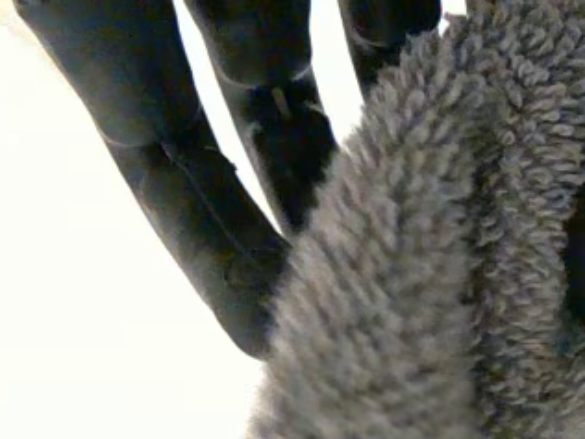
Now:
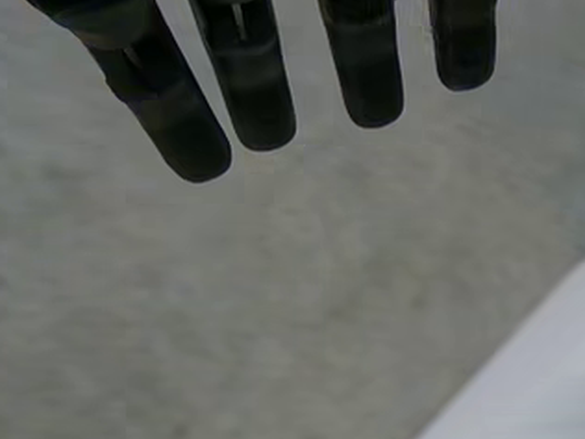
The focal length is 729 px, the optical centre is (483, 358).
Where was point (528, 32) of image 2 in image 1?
out of view
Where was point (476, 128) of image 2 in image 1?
out of view
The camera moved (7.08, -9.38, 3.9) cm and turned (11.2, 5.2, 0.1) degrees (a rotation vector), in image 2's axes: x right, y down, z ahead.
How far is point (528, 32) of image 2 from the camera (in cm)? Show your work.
In image 1: out of view, so can't triangulate
Depth by eye ≈ 94.4 cm
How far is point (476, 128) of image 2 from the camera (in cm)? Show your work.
In image 1: out of view, so can't triangulate
Depth by eye ≈ 87.4 cm
